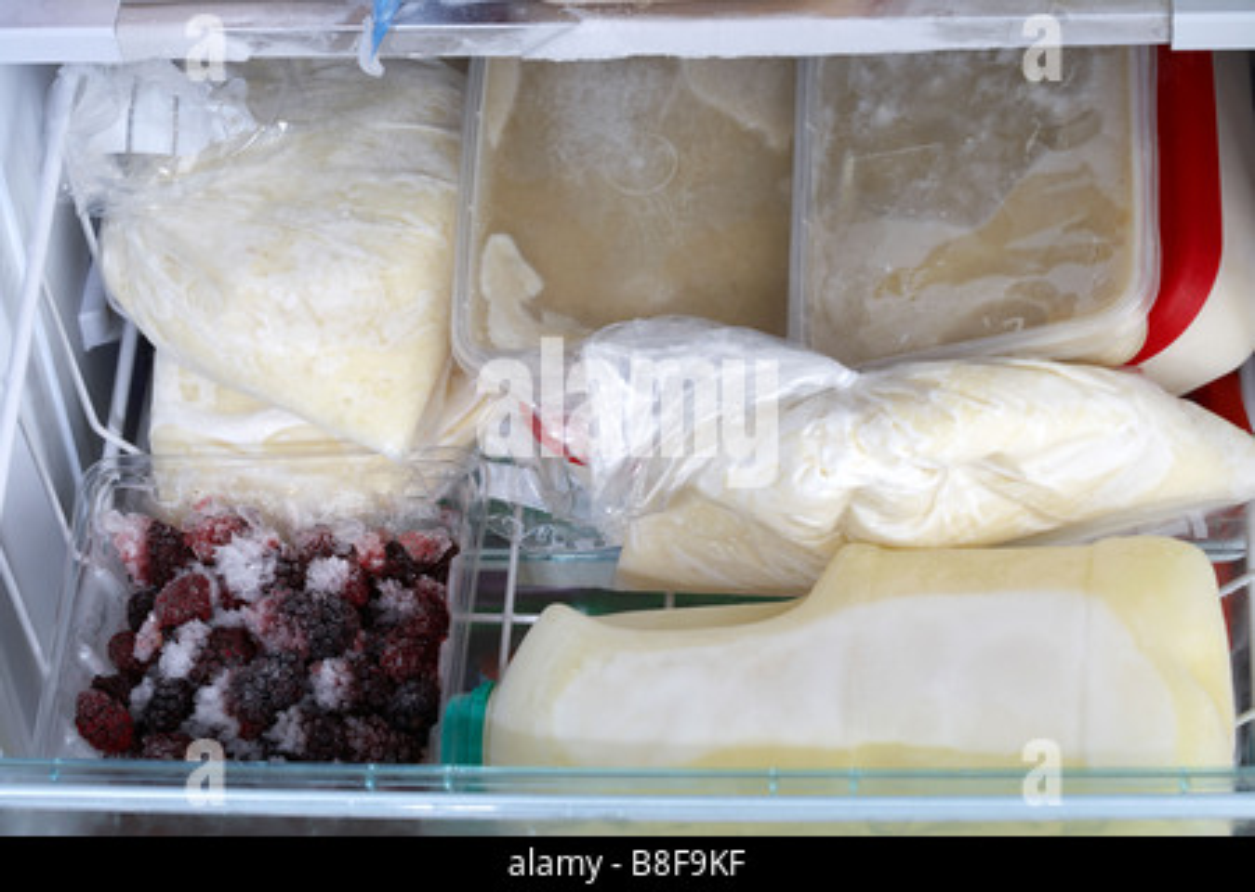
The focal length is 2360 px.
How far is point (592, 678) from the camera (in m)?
0.700
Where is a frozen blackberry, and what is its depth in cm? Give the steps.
Location: (305, 623)
Opposite edges: (252, 614), (358, 628)
Apparent size = √((358 - 252)² + (628 - 614)²) = 107 px
True size ≈ 3.3 cm
Depth = focal length × true size / apparent size = 2360 × 3.3 / 107 = 72.8 cm
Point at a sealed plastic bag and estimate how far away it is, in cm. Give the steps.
Location: (283, 229)
Opposite edges: (68, 71), (447, 363)
Apparent size = √((447 - 68)² + (363 - 71)²) = 478 px
True size ≈ 15.4 cm
Depth = focal length × true size / apparent size = 2360 × 15.4 / 478 = 76.0 cm
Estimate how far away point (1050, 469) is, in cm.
69.1
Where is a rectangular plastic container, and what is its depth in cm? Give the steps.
Location: (255, 497)
Opposite edges: (59, 609), (467, 458)
Apparent size = √((467 - 59)² + (609 - 458)²) = 435 px
True size ≈ 14.5 cm
Depth = focal length × true size / apparent size = 2360 × 14.5 / 435 = 78.7 cm
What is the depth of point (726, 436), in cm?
71.1
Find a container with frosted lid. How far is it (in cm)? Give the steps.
Location: (977, 207)
Opposite edges: (799, 221), (1153, 193)
Apparent size = √((1153 - 799)² + (221 - 193)²) = 355 px
True size ≈ 11.2 cm
Depth = focal length × true size / apparent size = 2360 × 11.2 / 355 = 74.5 cm
